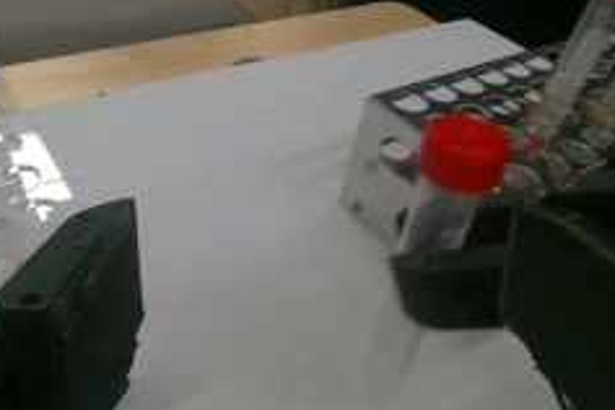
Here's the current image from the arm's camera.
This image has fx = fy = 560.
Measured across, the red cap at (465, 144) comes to 2 cm.
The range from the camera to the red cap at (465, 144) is 13 cm.
